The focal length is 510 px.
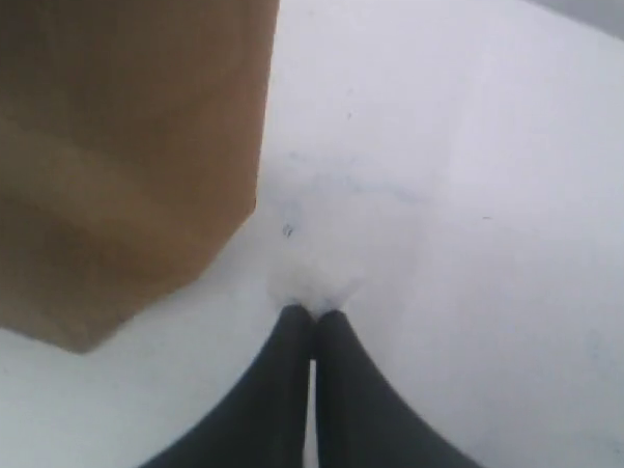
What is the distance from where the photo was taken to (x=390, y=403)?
8.1 cm

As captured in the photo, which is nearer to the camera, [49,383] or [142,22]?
[142,22]

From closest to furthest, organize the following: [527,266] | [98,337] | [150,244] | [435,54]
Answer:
1. [150,244]
2. [98,337]
3. [527,266]
4. [435,54]

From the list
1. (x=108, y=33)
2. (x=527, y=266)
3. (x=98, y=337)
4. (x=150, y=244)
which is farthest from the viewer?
(x=527, y=266)

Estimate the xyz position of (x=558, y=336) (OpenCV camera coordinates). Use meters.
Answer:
(0.137, 0.057, 0.289)

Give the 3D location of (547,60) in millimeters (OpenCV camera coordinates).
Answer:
(192, -141, 412)

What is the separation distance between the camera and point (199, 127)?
179 mm

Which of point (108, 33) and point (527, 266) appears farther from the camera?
point (527, 266)

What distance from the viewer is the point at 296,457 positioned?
6.8cm

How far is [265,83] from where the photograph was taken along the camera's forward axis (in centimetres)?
21.0

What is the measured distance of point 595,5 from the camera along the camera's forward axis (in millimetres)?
503

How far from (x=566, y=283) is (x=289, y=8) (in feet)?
0.896

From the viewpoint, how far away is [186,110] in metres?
0.169

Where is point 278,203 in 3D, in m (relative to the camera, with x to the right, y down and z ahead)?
(-0.020, -0.018, 0.299)

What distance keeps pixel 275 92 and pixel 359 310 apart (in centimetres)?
15.9

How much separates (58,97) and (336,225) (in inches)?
7.15

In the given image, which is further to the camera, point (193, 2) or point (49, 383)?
point (49, 383)

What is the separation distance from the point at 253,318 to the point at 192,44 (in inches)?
5.88

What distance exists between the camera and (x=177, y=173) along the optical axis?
18.8cm

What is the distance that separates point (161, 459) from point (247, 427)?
0.52 inches

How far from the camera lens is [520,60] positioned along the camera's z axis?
1.329 ft

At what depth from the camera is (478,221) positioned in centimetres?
31.9

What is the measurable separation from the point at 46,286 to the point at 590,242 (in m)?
0.311
